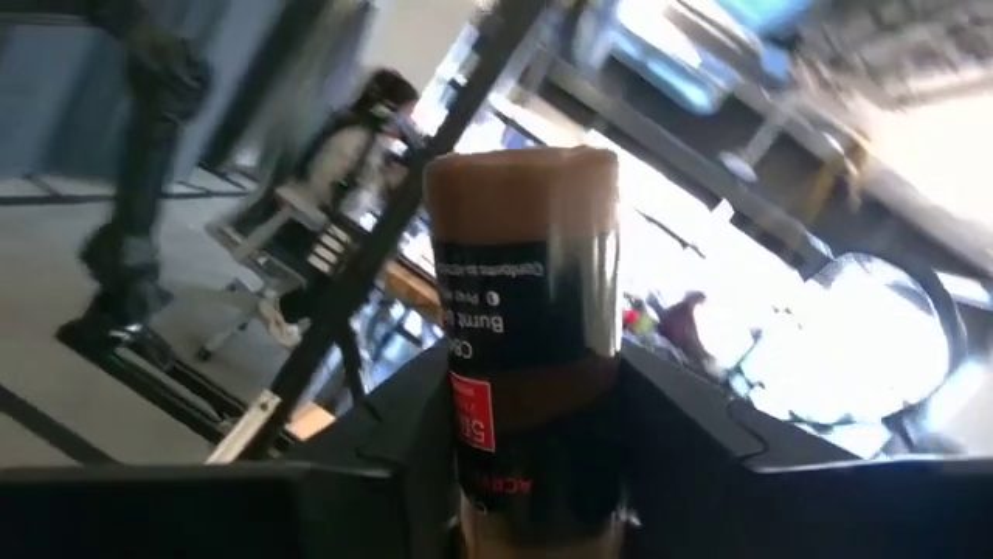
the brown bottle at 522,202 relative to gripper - 0.2 inches to the left, 1.5 inches up, 0.8 inches back.
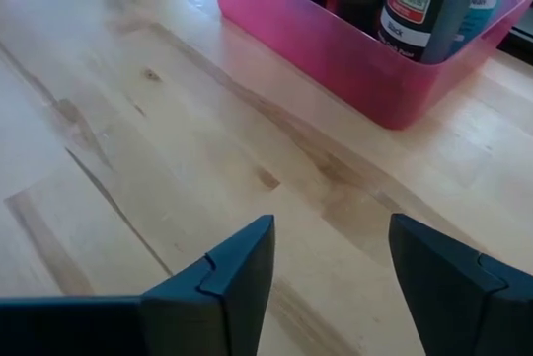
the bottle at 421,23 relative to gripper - 2.2 inches to the right, 2.9 inches up, 4.3 inches forward.
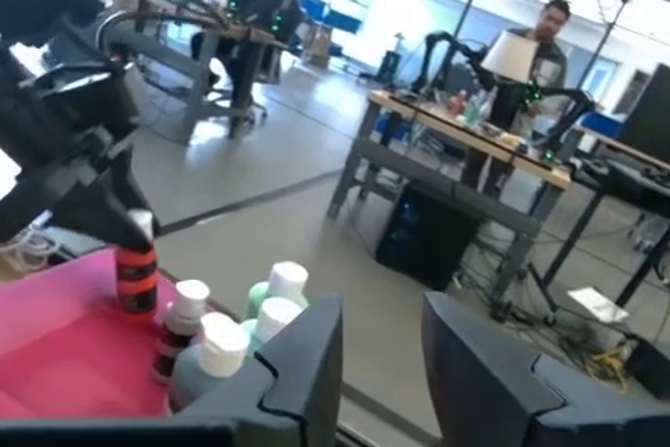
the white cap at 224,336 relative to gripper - 3.2 inches to the left, 4.1 inches down, 6.1 inches forward.
